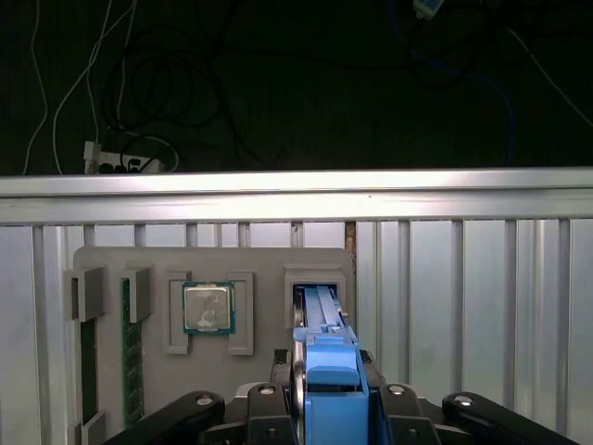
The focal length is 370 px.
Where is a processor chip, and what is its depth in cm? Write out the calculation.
Location: (208, 307)
Endpoints: (182, 307), (234, 307)
Apparent span = 234 - 182 = 52 px
Physical span ≈ 3.7 cm
Distance = focal length × physical span / apparent span = 370 × 3.7 / 52 = 26.3 cm
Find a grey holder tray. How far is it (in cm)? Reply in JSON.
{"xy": [264, 264], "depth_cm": 26.8}
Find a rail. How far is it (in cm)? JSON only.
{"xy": [296, 195], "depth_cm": 27.6}
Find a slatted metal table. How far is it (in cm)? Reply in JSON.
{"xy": [463, 307], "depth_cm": 27.6}
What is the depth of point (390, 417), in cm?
9.3
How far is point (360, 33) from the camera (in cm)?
109.1
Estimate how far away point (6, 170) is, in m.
1.137
